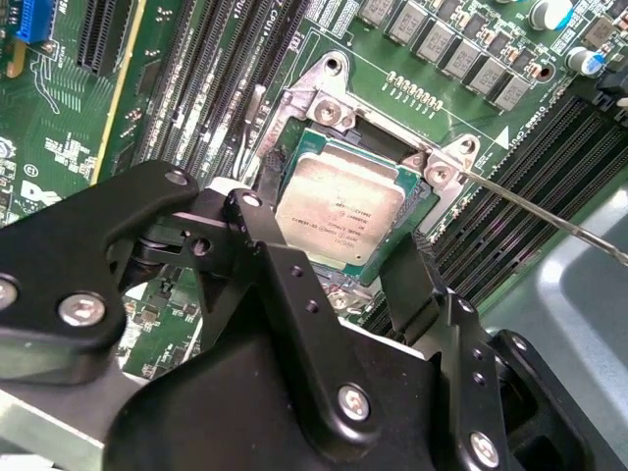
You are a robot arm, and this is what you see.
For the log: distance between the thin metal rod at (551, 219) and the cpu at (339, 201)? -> 6.9 cm
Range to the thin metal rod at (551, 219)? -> Close to 10.0 cm.
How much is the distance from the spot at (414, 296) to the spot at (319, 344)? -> They're about 6.9 cm apart.
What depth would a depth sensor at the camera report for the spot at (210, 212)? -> 11.2 cm, roughly.
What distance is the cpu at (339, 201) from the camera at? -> Depth: 14.4 cm.
